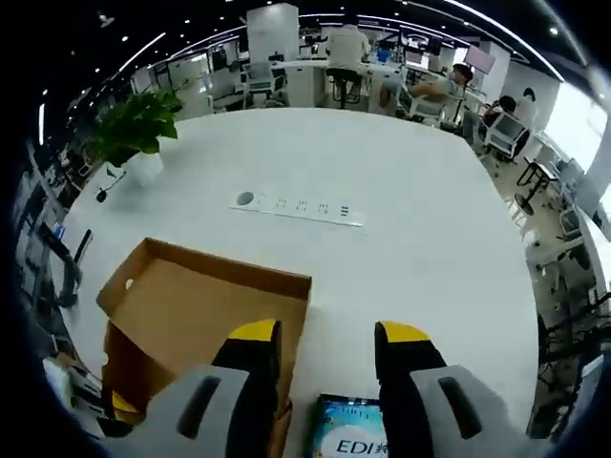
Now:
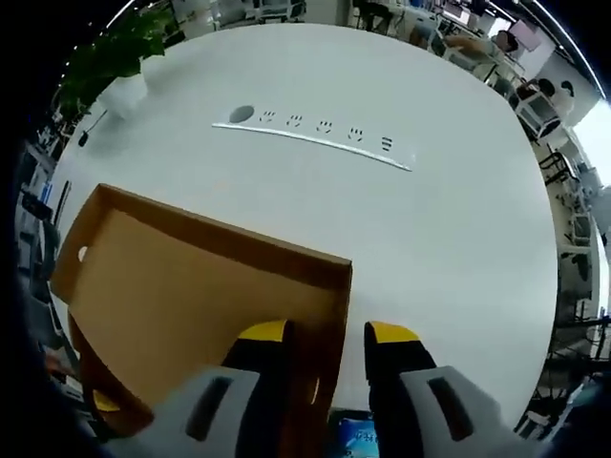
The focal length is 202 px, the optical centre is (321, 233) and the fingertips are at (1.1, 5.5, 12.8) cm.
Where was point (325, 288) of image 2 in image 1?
[302, 300]
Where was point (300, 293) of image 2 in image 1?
[288, 302]
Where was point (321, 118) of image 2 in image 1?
[299, 199]
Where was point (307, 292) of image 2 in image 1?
[293, 303]
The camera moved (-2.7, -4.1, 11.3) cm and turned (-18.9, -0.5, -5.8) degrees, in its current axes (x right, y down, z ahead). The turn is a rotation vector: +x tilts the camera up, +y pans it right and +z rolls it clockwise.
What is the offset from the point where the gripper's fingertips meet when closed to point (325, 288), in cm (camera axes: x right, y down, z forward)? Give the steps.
In image 1: (302, 300)
Lens distortion: small
Corrected for the turn = (302, 300) rotated by (18.9, 0.5, 5.8) degrees = (302, 229)
Disparity in y = 229 - 288 = -59 px
Pixels from centre = 229 - 233 = -4 px
Depth = (focal length * move down - pixels from centre * move ahead) / disparity = (202 * (-4.1) - (-4) * 11.3) / (-59) = (-828.2 - (-45.2)) / (-59) = -783 / (-59) = 13.3 cm
Right of the camera ~ 0.3 cm
Down from the camera ~ 3.8 cm
From the fingertips = (right, down, depth) - fingertips = (0.3, 3.8, 13.3) - (1.1, 5.5, 12.8) = (-0.8, -1.7, 0.5) cm
Between the fingers? maybe
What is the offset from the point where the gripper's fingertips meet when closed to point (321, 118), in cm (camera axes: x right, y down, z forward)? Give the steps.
In image 1: (299, 199)
Lens distortion: large, but it has little effect on this depth
Corrected for the turn = (299, 199) rotated by (18.9, 0.5, 5.8) degrees = (306, 121)
Disparity in x = 306 - 321 = -15 px
Pixels from centre = 306 - 321 = -15 px
Depth = (focal length * move right - pixels from centre * move ahead) / disparity = (202 * (-2.7) - (-15) * 11.3) / (-15) = (-545.4 - (-169.5)) / (-15) = -375.9 / (-15) = 25.1 cm
Right of the camera ~ 0.0 cm
Down from the camera ~ -16.1 cm
From the fingertips = (right, down, depth) - fingertips = (0.0, -16.1, 25.1) - (1.1, 5.5, 12.8) = (-1.1, -21.6, 12.3) cm
Between the fingers? no
